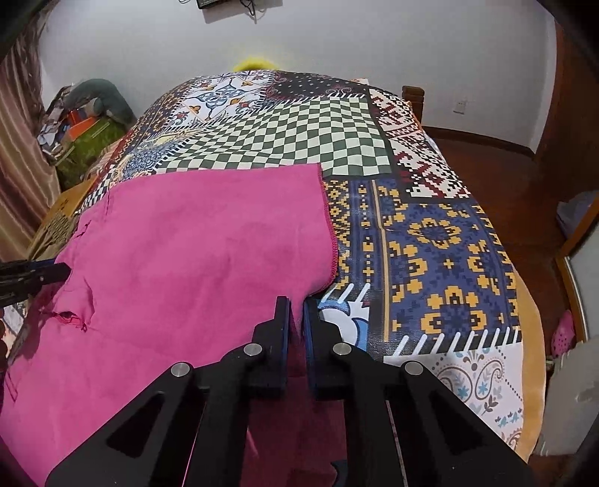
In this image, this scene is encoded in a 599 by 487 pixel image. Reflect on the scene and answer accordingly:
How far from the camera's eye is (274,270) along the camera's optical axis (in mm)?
142

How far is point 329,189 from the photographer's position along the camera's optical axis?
0.660 ft

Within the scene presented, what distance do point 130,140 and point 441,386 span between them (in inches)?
23.12

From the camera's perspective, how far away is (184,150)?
26.6 centimetres

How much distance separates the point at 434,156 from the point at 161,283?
0.286 meters

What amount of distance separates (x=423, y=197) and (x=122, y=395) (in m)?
0.256

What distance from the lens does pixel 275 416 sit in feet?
0.285

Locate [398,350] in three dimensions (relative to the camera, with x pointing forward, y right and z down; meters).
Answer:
(0.102, 0.055, 0.053)

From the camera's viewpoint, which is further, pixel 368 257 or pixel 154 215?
pixel 154 215

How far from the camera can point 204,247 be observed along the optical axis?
0.512ft

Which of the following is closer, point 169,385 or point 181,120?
point 169,385

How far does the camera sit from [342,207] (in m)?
0.185

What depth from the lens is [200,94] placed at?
0.402m

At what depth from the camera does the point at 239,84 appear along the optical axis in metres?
0.418

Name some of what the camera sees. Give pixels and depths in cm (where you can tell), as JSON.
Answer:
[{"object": "pink pants", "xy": [194, 254], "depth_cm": 15.2}, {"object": "wooden floor", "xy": [523, 187]}, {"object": "bedspread", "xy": [431, 225], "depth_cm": 15.0}]

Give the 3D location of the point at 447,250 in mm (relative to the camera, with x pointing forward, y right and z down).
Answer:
(126, 100, 1)

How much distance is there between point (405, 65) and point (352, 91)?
1070 mm
